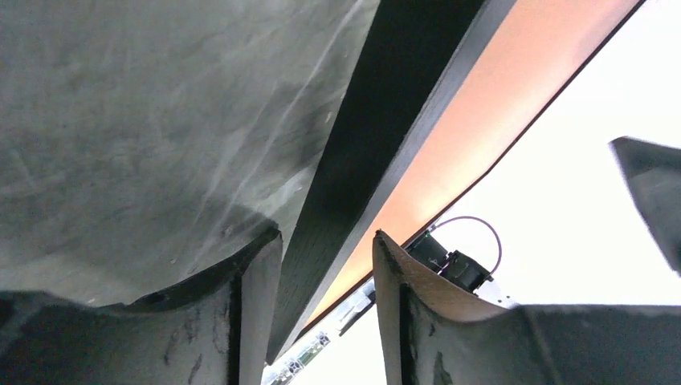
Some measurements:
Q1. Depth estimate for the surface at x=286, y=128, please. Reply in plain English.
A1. The surface at x=286, y=128 sits about 4.0 inches away.

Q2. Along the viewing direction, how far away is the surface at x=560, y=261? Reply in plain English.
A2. It's about 30.9 inches away.

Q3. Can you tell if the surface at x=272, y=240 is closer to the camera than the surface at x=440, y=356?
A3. Nope.

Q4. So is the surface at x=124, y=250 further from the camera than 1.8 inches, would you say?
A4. Yep.

